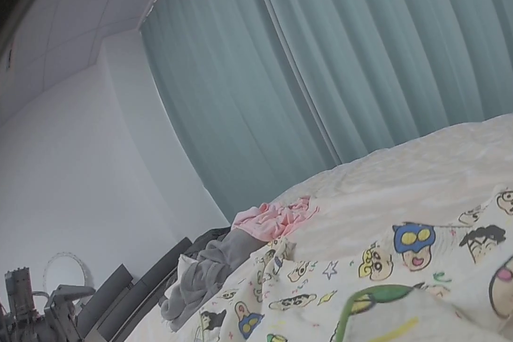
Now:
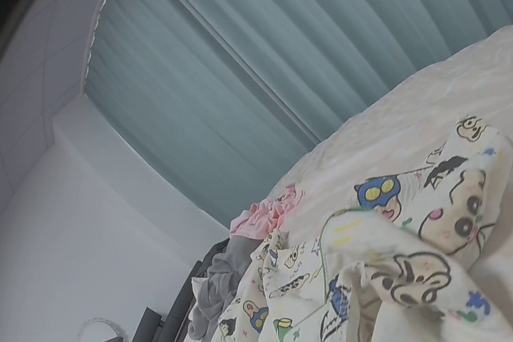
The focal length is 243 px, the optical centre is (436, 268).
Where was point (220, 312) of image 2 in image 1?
[201, 300]
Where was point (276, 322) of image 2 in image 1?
[271, 336]
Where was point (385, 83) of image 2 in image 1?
[417, 126]
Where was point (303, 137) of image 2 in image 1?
[326, 153]
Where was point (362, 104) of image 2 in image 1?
[390, 139]
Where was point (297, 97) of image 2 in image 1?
[331, 115]
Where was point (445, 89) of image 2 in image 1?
[478, 152]
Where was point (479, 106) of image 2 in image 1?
out of view
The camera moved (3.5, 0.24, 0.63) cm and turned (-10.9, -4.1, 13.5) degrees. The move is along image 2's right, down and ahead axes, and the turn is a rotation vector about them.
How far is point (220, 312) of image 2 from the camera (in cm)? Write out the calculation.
Same point in image 1: (201, 300)
Lens distortion: too large to triangulate
Depth by eye: about 43.9 cm
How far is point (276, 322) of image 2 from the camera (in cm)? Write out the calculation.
Same point in image 1: (271, 336)
Lens distortion: too large to triangulate
Depth by eye: about 20.8 cm
